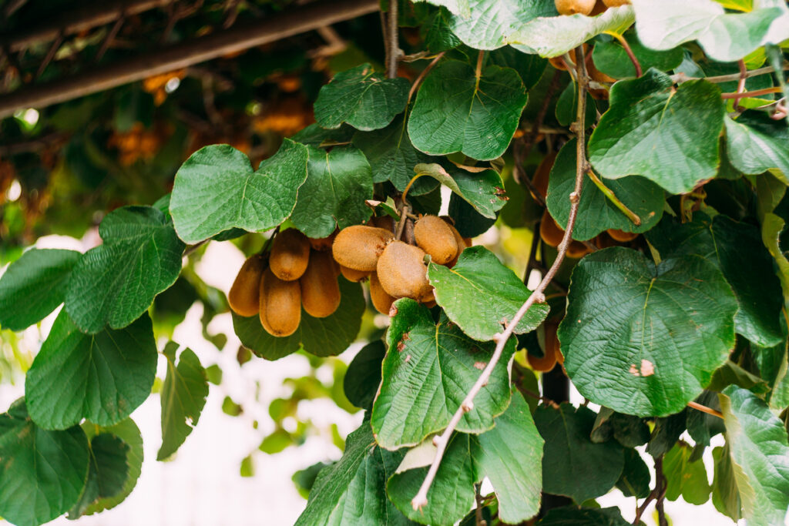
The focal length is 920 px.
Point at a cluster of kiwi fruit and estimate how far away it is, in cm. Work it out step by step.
Location: (397, 258)
Edge pixels: (339, 264), (470, 245)
Apparent size = √((470 − 339)² + (264 − 245)²) = 132 px
Real size ≈ 11.7 cm
Depth = focal length × real size / apparent size = 920 × 11.7 / 132 = 81.5 cm
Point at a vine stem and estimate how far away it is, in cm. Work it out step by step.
Location: (534, 295)
Edge pixels: (421, 506), (582, 48)
Apparent size = √((582 − 421)² + (506 − 48)²) = 485 px
Real size ≈ 39.4 cm
Depth = focal length × real size / apparent size = 920 × 39.4 / 485 = 74.7 cm
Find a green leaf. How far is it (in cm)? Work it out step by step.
Location: (646, 330)
Edge pixels: (563, 351), (735, 306)
Apparent size = √((735 − 563)² + (351 − 306)²) = 178 px
Real size ≈ 15.7 cm
Depth = focal length × real size / apparent size = 920 × 15.7 / 178 = 81.1 cm
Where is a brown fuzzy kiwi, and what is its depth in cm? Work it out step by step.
Location: (281, 305)
Edge pixels: (270, 267), (284, 335)
Apparent size = √((284 − 270)² + (335 − 267)²) = 69 px
Real size ≈ 6.9 cm
Depth = focal length × real size / apparent size = 920 × 6.9 / 69 = 92.0 cm
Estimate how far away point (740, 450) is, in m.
0.819
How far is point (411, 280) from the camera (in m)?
0.781
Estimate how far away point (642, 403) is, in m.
0.779
